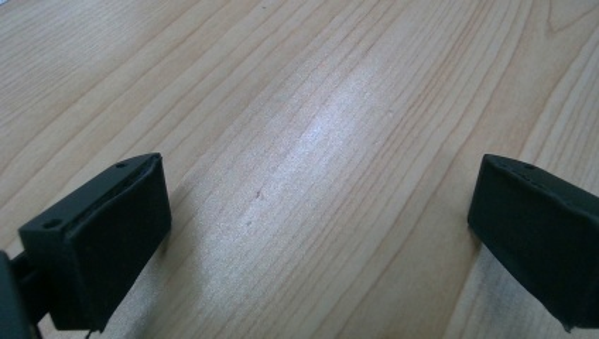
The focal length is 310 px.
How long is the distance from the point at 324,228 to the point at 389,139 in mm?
40

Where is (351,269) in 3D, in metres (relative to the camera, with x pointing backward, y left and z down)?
(-0.093, -0.016, 0.030)

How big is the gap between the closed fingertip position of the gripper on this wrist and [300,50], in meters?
0.053

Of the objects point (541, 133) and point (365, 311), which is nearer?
point (365, 311)

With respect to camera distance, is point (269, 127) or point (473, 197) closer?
point (473, 197)

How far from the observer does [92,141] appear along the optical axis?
107 millimetres

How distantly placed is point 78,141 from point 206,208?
54mm

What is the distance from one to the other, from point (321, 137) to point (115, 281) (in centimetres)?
7.4

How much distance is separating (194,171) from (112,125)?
0.037 m

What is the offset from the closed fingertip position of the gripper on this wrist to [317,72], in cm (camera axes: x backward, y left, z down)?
(-0.8, 0.3, -4.0)

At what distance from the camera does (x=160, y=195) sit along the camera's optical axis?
8.0 cm

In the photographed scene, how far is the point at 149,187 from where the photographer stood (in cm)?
7.5

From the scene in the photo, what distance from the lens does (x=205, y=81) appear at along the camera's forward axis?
4.63 inches

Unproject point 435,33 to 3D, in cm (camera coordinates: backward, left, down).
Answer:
(-12.9, -5.7, -5.8)

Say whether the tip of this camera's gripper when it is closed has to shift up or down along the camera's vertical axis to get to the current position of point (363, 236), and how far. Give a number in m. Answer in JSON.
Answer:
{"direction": "down", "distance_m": 0.019}

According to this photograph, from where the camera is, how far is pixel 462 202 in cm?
10.1

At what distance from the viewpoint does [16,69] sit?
0.388 feet

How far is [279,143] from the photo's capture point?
0.355 feet

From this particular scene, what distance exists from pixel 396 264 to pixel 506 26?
0.115 meters

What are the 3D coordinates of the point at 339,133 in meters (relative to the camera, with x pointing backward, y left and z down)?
(-0.110, -0.014, -0.013)

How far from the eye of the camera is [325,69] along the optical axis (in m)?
0.121

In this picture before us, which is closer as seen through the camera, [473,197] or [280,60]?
[473,197]

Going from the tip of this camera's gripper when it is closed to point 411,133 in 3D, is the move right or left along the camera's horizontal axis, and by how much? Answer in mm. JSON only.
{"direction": "right", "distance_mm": 31}

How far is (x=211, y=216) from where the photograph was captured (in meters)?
0.098

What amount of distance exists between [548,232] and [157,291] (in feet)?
0.328
